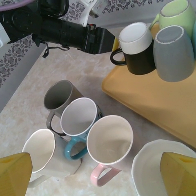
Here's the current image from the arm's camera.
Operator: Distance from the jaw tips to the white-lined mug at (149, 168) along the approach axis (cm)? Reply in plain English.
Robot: Projected onto the approach axis, the distance from the fingertips to the white-lined mug at (149, 168) comes to 8.3 centimeters.
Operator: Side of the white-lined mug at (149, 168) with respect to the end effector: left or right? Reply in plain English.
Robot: In the photo, the white-lined mug at (149, 168) is found to the right of the gripper.
